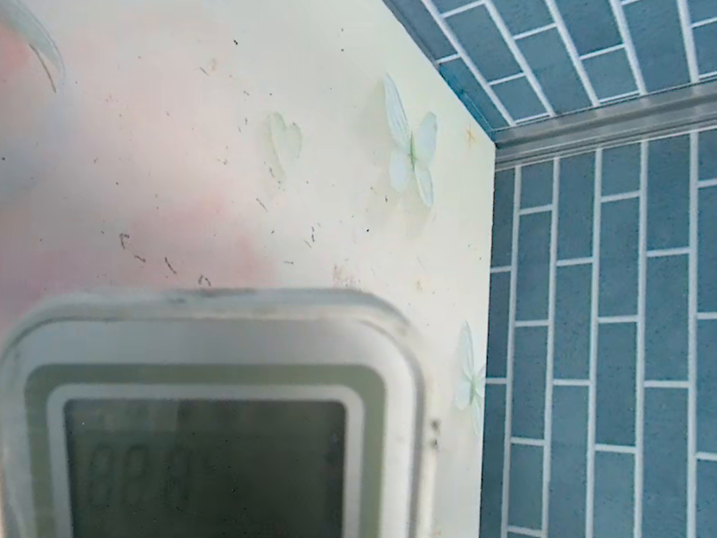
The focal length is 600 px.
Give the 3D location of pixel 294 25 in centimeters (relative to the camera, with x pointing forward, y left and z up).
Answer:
(40.3, 4.6, 14.2)

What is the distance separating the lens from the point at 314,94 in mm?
419

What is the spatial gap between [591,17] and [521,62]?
7.3 centimetres

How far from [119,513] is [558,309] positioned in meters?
0.721

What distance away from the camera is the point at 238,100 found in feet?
1.137

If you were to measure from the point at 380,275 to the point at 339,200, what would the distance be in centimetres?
7.6

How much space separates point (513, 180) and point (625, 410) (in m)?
0.277

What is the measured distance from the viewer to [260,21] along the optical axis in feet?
1.220

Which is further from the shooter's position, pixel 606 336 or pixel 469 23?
pixel 606 336

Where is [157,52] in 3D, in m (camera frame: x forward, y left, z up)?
(0.293, 0.101, 0.099)

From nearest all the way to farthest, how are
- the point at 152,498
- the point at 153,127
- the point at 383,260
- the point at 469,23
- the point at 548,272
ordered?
the point at 152,498 → the point at 153,127 → the point at 383,260 → the point at 469,23 → the point at 548,272

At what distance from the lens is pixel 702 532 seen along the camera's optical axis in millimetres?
632

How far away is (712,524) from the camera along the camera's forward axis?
2.070ft

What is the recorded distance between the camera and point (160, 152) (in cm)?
28.8

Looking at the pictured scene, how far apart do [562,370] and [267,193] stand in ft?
1.561

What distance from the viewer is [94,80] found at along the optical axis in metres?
0.257

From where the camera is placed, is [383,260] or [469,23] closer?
[383,260]

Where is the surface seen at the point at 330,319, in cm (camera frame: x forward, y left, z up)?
(7.1, 0.4, -0.6)

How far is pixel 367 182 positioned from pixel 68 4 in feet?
0.876

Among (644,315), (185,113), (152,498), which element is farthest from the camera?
(644,315)

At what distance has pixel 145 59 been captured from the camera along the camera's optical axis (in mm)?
286

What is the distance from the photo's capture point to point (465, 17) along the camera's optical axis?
1.988ft

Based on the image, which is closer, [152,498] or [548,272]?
[152,498]
